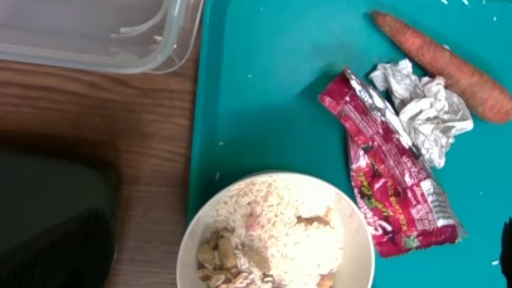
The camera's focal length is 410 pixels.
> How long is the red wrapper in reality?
Around 13.0 cm.
